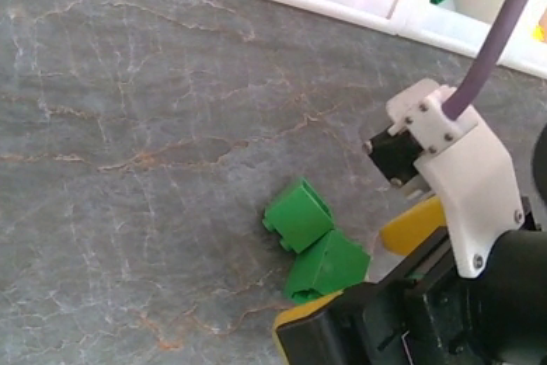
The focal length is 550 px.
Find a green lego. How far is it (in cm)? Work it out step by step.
Location: (299, 215)
Edges: (280, 196), (316, 240)
Size in pixels = √((316 − 280)² + (240 − 196)²) = 57 px
Physical size ≈ 3.4 cm
Distance = focal length × physical size ÷ size in pixels = 550 × 3.4 ÷ 57 = 32.8 cm
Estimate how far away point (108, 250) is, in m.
0.286
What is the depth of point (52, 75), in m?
0.299
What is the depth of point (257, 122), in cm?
36.0
